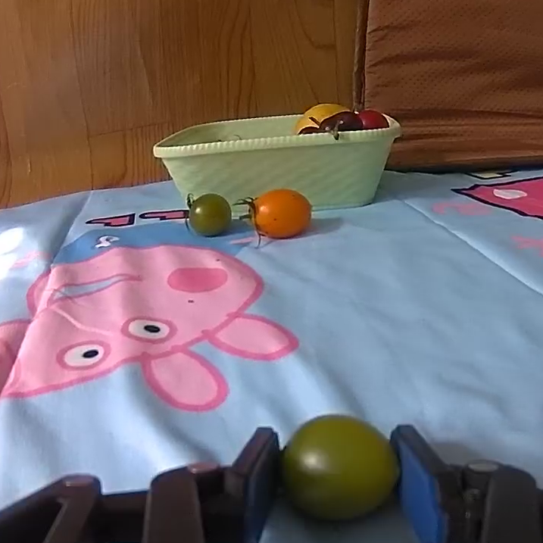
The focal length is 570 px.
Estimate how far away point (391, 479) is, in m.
0.14
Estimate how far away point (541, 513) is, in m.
0.09
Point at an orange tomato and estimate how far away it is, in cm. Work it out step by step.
Location: (280, 213)
Opposite edges: (252, 219), (311, 207)
Size in the image = sqrt((311 - 252)^2 + (219 - 207)^2) = 60 px
Physical size ≈ 3.5 cm
Distance from the camera = focal length * physical size / size in the image = 570 * 3.5 / 60 = 33.2 cm
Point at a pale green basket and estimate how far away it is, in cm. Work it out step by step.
Location: (234, 158)
Opposite edges: (156, 157), (385, 164)
Size in the image = sqrt((385 - 156)^2 + (164 - 157)^2) = 229 px
Physical size ≈ 15.4 cm
Distance from the camera = focal length * physical size / size in the image = 570 * 15.4 / 229 = 38.3 cm
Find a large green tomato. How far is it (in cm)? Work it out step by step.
Location: (338, 466)
Opposite edges: (340, 416), (340, 519)
Size in the image = 519 - 416 = 103 px
Physical size ≈ 2.6 cm
Distance from the camera = focal length * physical size / size in the image = 570 * 2.6 / 103 = 14.4 cm
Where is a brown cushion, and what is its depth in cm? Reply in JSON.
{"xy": [494, 59], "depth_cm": 58.2}
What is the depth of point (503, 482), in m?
0.10
